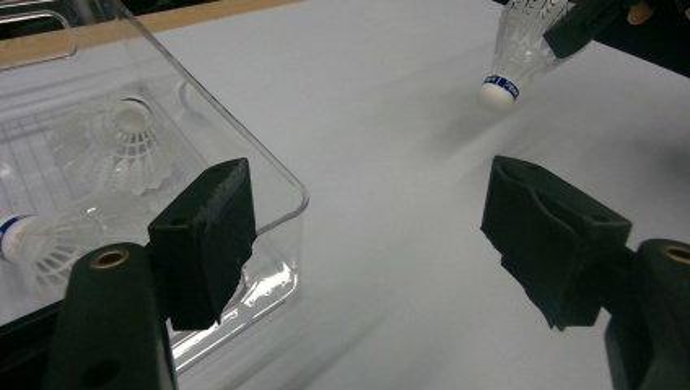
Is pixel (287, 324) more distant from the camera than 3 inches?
yes
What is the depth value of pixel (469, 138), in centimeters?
Looks like 31.2 centimeters.
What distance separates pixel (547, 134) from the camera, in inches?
About 13.0 inches.
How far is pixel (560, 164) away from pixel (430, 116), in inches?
About 4.7 inches.
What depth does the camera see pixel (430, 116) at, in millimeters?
Pixel (430, 116) sits about 331 millimeters away.
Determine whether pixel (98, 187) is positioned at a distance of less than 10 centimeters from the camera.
no
